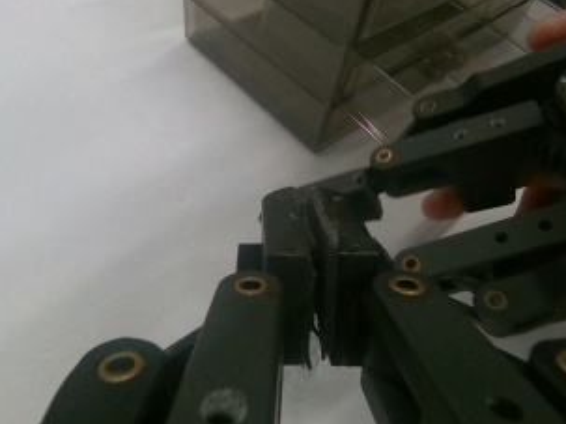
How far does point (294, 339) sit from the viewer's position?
0.08 m

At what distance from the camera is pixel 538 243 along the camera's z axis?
0.10 meters

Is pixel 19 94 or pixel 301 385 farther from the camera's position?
pixel 19 94

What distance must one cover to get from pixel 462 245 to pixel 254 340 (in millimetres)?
81

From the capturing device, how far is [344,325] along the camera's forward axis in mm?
83

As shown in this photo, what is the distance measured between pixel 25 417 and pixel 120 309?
0.05 metres

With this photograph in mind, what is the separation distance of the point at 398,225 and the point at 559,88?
0.11 meters

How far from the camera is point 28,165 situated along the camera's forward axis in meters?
0.21

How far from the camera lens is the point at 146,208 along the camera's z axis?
0.21 metres

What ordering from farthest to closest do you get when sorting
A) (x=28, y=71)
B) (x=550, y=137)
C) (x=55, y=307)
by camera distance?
1. (x=28, y=71)
2. (x=55, y=307)
3. (x=550, y=137)

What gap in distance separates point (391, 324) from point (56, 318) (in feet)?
0.51

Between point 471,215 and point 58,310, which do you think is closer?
point 58,310

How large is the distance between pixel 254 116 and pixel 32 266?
15.2 centimetres

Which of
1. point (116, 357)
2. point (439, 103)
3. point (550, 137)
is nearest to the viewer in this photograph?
point (116, 357)

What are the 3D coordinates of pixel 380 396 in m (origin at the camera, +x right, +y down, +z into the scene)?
(0.018, 0.034, 0.075)

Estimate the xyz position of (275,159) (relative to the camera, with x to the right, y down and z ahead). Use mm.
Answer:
(-5, -31, 240)

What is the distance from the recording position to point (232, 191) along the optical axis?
221 mm

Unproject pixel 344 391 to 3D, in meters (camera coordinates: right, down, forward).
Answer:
(0.026, 0.075, 0.170)

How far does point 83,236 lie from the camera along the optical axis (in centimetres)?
19.2

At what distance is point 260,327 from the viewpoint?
0.209 feet

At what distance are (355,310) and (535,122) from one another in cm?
8.8

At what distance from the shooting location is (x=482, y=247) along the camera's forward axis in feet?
0.34

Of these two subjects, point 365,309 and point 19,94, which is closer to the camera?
point 365,309
